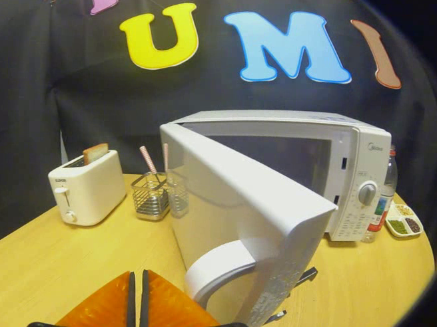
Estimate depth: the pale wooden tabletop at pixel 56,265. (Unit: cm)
27.4 cm or so.

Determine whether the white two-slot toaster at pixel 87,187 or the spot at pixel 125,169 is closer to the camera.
Going with the white two-slot toaster at pixel 87,187.

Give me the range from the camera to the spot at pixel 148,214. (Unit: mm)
The spot at pixel 148,214 sits about 453 mm away.

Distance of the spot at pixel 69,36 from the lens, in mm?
669 mm, roughly.

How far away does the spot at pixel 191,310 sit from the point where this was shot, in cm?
8.4 cm or so.

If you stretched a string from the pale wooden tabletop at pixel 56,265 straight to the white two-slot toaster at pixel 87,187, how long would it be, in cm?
~20.8 cm

